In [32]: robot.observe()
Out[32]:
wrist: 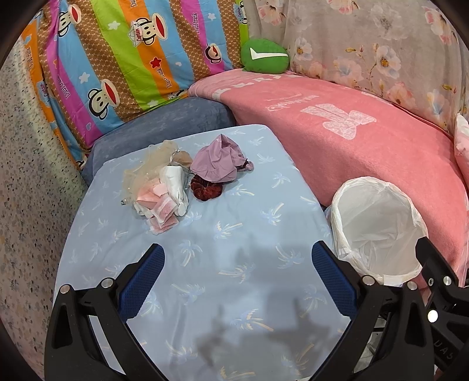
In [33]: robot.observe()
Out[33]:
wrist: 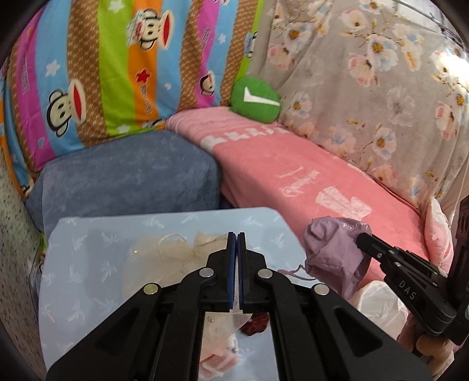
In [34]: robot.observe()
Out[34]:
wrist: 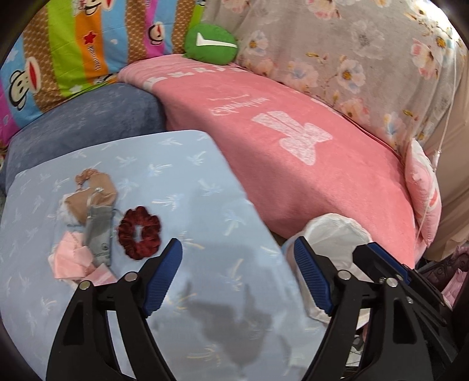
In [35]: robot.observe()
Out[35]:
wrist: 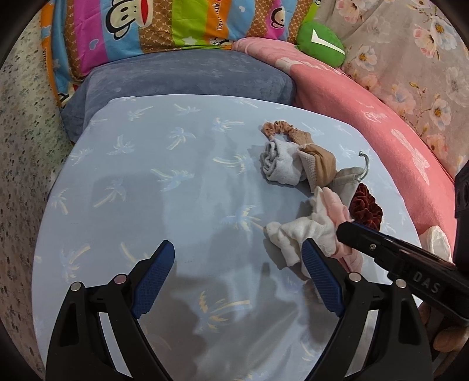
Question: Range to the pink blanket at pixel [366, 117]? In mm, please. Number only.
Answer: 413

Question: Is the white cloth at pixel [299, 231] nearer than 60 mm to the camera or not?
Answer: No.

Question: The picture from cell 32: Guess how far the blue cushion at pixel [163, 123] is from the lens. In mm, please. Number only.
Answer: 763

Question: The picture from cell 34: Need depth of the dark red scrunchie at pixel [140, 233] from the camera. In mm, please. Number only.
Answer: 249

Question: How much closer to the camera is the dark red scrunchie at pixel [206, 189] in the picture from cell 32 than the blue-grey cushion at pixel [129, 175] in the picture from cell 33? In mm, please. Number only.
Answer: 154

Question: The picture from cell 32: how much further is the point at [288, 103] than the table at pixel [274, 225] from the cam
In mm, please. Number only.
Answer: 286

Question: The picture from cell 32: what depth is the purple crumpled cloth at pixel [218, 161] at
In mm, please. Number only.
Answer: 360

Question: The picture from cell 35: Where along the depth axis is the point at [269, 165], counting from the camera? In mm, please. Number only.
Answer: 218

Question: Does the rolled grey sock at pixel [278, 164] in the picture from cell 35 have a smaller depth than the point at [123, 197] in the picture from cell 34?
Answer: Yes.

